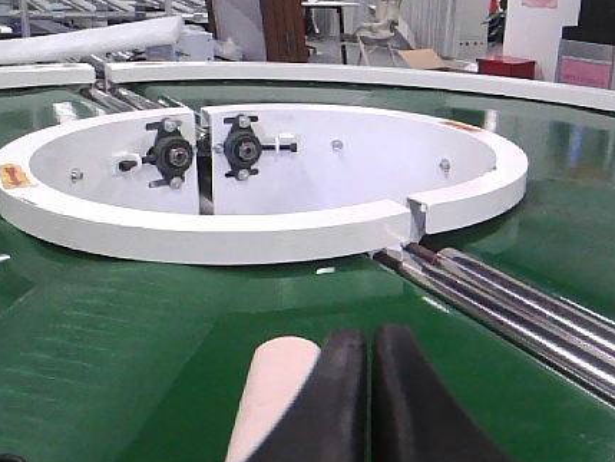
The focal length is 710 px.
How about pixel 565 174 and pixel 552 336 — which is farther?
pixel 565 174

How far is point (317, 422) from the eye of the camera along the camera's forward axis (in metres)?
0.088

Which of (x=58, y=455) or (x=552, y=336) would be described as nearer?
(x=58, y=455)

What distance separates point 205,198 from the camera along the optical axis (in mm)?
1147

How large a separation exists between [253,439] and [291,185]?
34.43 inches

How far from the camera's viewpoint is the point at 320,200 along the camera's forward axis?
116.5 cm

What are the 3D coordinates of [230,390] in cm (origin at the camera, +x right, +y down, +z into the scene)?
(-4.9, 10.3, 46.9)

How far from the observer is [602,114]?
138.2 cm

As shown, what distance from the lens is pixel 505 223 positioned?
30.91 inches

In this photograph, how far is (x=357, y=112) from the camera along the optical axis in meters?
1.146

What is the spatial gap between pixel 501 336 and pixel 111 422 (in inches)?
11.10

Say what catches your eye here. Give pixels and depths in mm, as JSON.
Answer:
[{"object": "broom", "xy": [273, 401], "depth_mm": 349}]

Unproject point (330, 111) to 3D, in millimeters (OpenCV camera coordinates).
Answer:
(38, -197, 1156)

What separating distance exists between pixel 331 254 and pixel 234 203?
0.549 metres

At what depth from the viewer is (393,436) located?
8.7cm

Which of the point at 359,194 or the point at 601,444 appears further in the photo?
the point at 359,194

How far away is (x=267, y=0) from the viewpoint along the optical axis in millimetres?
2022

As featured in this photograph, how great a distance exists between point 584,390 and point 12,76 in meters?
1.316
